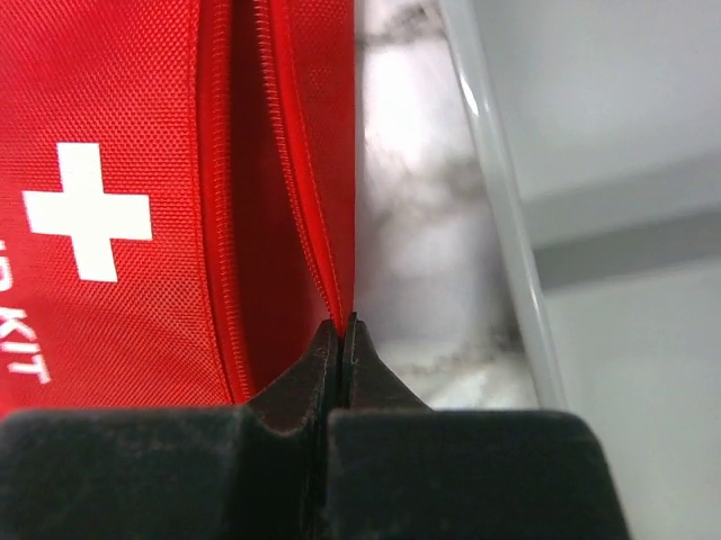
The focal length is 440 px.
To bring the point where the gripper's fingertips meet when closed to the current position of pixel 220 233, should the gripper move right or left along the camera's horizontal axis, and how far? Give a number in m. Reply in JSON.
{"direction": "left", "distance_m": 0.030}

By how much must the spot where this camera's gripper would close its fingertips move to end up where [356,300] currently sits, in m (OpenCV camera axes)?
(0.004, -0.010, 0.004)

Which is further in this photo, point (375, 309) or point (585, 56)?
point (375, 309)

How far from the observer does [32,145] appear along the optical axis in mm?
115

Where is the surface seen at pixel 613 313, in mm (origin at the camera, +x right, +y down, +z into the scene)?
(76, 13, 134)

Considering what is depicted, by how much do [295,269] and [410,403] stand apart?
0.064 m

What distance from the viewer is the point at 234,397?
0.408ft

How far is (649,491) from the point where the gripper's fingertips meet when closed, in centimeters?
12.1

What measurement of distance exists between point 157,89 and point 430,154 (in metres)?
0.074

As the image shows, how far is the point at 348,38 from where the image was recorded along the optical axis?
11.5 cm

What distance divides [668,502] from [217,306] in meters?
0.166

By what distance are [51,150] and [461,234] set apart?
0.380ft

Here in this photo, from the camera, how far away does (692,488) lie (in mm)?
149

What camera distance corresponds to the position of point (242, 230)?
0.119 metres

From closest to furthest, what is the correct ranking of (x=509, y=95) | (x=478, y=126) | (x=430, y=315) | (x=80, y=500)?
(x=80, y=500), (x=478, y=126), (x=509, y=95), (x=430, y=315)

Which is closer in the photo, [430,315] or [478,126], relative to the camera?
[478,126]

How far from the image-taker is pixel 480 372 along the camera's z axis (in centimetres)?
15.2

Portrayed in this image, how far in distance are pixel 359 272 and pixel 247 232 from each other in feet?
0.142

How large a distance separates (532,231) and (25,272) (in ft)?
0.486

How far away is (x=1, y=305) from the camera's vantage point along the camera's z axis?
0.429 ft

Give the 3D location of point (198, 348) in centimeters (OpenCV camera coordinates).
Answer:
(-4.5, 2.1, 12.1)

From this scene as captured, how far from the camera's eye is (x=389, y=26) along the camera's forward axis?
0.120 metres

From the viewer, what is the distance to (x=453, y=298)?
0.474 ft

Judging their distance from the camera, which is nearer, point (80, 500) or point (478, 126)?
point (80, 500)

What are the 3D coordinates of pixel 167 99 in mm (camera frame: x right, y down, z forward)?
(-47, -41, 104)

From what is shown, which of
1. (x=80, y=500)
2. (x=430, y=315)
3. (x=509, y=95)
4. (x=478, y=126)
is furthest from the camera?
(x=430, y=315)

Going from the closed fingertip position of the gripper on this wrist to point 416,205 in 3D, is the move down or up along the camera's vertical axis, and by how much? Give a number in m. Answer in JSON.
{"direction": "up", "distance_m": 0.040}
